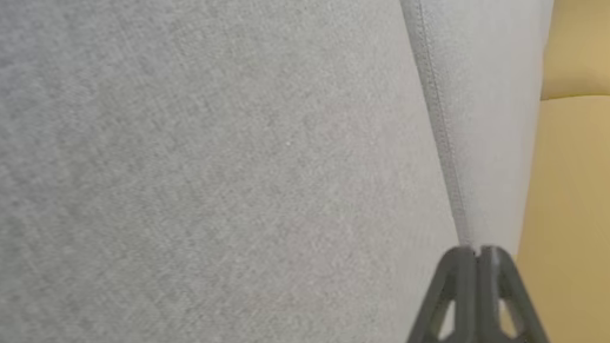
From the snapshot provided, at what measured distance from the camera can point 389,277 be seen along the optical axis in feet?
1.000

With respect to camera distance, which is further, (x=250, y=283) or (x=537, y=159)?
(x=537, y=159)

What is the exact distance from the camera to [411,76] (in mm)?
403

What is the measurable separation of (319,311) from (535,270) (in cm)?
82.1

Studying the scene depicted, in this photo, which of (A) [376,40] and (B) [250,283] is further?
(A) [376,40]

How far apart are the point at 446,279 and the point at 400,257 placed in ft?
0.772

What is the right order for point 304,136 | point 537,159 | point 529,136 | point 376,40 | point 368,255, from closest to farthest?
point 304,136 < point 368,255 < point 376,40 < point 529,136 < point 537,159

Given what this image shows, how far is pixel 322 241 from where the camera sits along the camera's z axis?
25.0 cm

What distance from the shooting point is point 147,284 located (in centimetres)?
17.4

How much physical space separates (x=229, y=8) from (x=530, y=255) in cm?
91.2

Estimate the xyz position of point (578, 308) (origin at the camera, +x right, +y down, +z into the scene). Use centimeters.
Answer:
(42.9, 21.9, 84.0)

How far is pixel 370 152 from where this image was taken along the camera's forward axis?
305 millimetres

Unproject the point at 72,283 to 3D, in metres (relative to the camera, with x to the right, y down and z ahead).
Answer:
(-0.054, 0.027, 0.156)

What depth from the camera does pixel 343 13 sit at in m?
0.296

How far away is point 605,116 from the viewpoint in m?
1.421

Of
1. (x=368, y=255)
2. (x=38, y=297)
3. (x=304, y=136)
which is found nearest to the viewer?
(x=38, y=297)

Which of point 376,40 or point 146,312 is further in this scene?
point 376,40

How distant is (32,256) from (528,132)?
3.299 feet

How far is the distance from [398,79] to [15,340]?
27.1 centimetres

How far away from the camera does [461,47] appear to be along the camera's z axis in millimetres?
641

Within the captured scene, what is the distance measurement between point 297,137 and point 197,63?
0.057 m

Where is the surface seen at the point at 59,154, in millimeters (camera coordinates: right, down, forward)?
(-56, -3, 157)

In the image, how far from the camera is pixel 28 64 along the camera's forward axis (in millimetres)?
153
